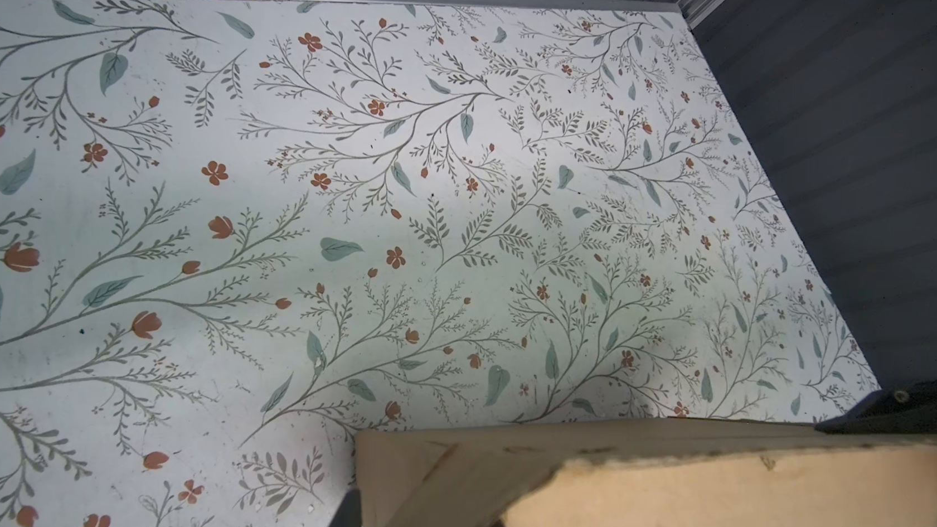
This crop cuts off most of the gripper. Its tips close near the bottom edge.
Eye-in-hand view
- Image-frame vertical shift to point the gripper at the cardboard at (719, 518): down
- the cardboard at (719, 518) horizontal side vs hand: right
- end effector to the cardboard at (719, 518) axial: 0.018 metres
